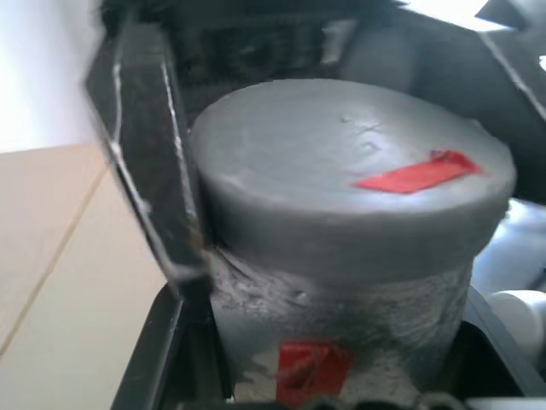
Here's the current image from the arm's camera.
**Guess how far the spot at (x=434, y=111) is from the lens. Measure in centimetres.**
5.7 cm.

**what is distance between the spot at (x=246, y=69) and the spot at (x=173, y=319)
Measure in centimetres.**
6.0 cm.

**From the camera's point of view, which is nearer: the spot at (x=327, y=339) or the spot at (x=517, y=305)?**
The spot at (x=327, y=339).

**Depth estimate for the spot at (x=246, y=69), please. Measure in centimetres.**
8.3 cm.

